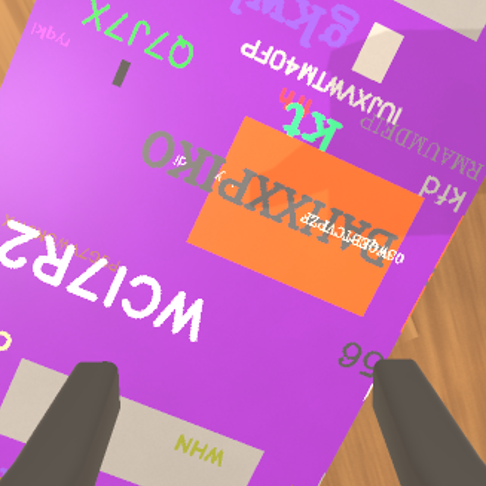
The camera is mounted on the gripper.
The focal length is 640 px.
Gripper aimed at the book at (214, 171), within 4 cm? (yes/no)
Yes.
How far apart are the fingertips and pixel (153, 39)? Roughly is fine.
11 cm.
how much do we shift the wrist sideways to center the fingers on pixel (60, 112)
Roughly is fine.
6 cm to the left.
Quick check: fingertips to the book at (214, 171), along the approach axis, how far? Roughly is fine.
10 cm.
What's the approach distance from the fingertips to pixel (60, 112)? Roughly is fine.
9 cm.
